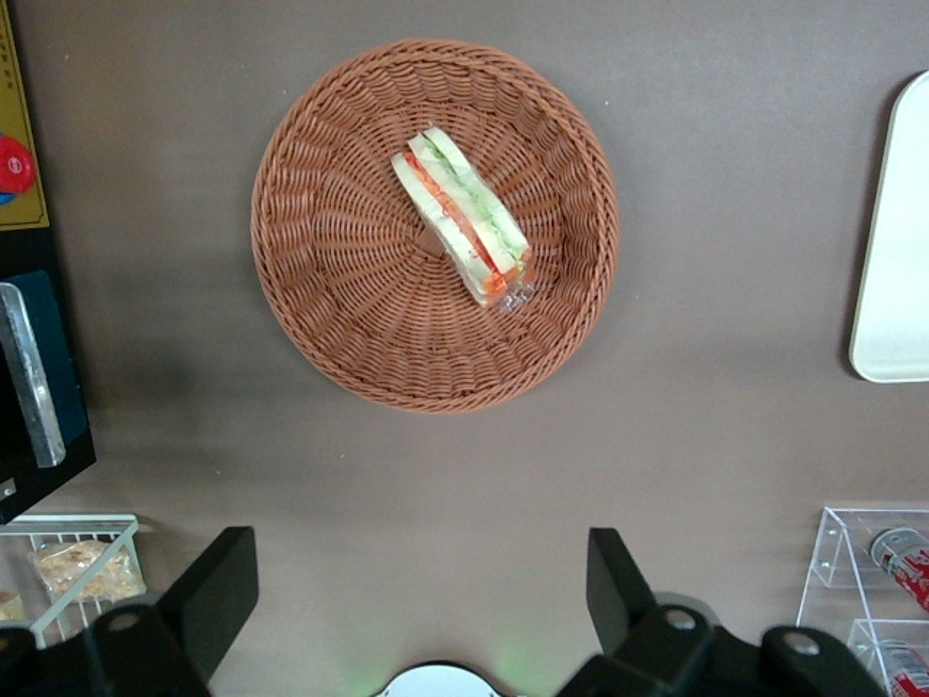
What forward advance puts the fingertips level with the sandwich?
Approx. 10.0 in.

Where along the depth axis is the basket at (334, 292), counting from the camera?
Approx. 20.0 in.

What's the left-right separation from the fingertips to the basket?
Left 4.2 in.

